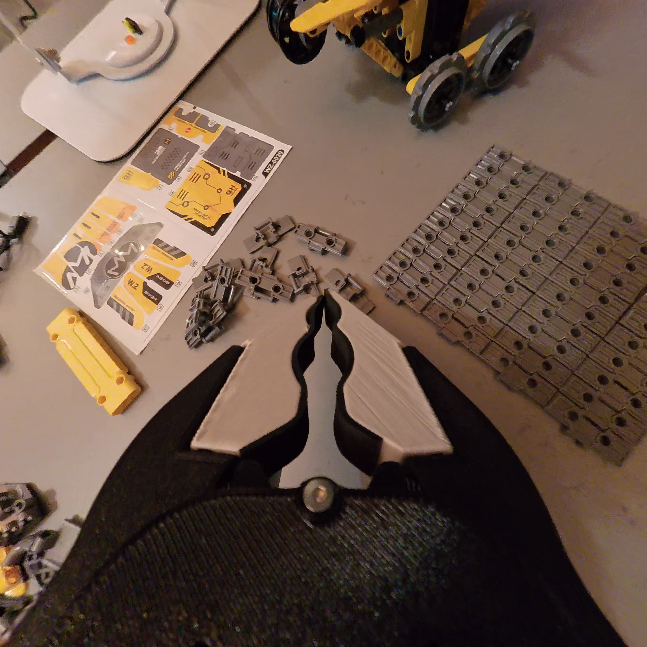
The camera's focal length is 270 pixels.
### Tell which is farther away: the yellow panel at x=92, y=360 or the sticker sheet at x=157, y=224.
the sticker sheet

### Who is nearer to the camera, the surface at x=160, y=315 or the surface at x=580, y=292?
the surface at x=580, y=292

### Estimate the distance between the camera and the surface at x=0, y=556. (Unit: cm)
16.3 cm

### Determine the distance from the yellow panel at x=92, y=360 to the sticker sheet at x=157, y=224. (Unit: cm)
11.1 cm

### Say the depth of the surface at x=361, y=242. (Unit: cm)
18.4 cm

